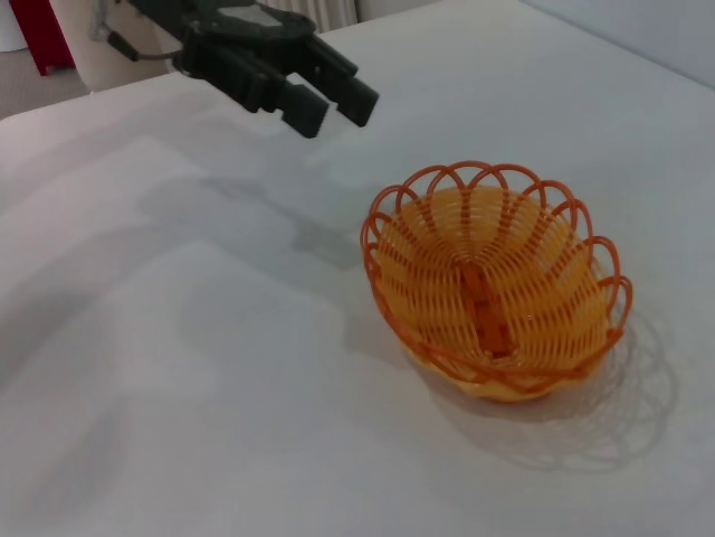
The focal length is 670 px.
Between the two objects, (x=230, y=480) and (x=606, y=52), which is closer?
(x=230, y=480)

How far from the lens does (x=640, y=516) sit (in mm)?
274

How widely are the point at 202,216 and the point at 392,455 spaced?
26.3cm

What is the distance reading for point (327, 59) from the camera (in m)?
0.38

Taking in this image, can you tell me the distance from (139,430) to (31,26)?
128.91 inches

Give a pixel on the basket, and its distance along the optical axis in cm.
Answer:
(497, 274), 39.5 cm

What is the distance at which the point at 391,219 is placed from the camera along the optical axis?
40.5 cm

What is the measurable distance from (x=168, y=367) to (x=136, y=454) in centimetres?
5.8

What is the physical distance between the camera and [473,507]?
28.7 centimetres

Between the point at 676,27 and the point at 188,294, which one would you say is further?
the point at 676,27

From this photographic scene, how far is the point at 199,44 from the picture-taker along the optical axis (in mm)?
337

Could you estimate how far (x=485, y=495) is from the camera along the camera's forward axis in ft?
0.95

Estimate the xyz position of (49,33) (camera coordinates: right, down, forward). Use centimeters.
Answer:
(-143.1, -107.8, 311.2)

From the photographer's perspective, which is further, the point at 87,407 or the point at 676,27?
the point at 676,27

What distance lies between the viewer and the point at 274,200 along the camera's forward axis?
19.91 inches

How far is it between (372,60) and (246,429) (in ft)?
1.54

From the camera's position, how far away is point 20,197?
563 millimetres

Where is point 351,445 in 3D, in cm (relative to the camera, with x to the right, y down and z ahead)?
(-0.6, 8.3, 32.0)
